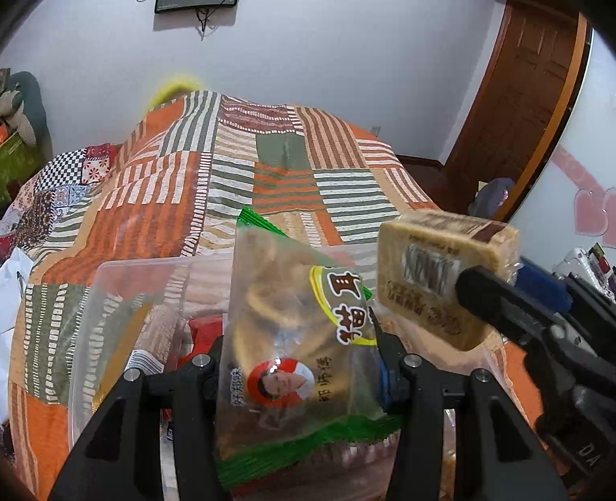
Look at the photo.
### Tell me: pixel (354, 222) or pixel (474, 359), which is nearer the camera?
pixel (474, 359)

### What's the camera depth reading for pixel (490, 142) in centimeters? Roughly is fine. Just the number.
139

### Which is the more distant of pixel (458, 242) and pixel (500, 184)?
pixel (500, 184)

